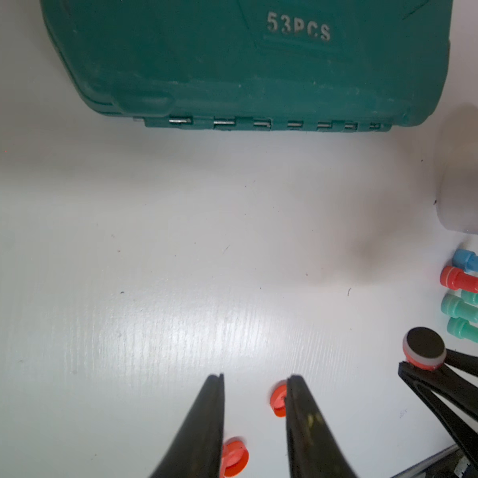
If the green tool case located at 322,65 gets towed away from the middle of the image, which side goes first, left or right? Right
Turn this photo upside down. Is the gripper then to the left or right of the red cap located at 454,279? Right
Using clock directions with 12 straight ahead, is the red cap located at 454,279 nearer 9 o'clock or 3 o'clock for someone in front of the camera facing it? 9 o'clock
